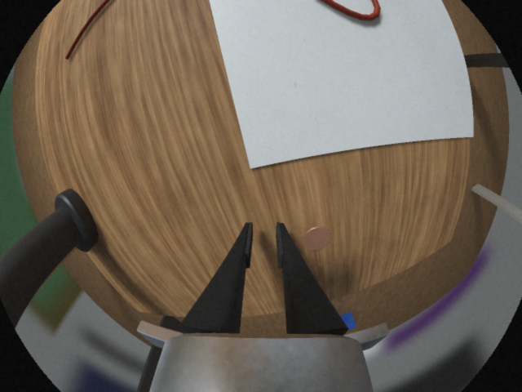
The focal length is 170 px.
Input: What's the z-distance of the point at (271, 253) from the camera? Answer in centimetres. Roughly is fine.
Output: 15 centimetres
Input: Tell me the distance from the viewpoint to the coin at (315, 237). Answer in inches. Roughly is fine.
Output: 6 inches
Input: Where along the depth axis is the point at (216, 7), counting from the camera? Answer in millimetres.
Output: 71 millimetres
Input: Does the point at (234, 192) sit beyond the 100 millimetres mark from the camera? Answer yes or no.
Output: yes
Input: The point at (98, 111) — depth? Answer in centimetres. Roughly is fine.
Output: 10 centimetres
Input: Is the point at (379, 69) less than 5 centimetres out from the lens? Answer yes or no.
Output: no
